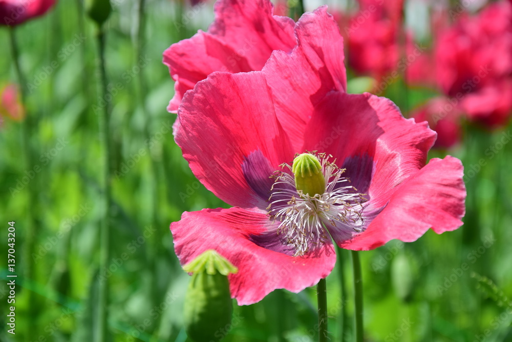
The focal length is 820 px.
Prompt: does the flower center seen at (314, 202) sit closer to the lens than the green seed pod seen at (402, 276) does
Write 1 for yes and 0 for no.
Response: 1

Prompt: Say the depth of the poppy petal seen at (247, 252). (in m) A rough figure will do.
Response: 0.28

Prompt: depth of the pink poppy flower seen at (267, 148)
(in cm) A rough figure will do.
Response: 32

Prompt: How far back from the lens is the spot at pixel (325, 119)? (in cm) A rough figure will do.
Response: 31

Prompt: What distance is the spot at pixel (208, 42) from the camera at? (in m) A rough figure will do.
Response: 0.33

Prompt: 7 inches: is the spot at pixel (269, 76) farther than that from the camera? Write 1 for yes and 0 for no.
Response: 1

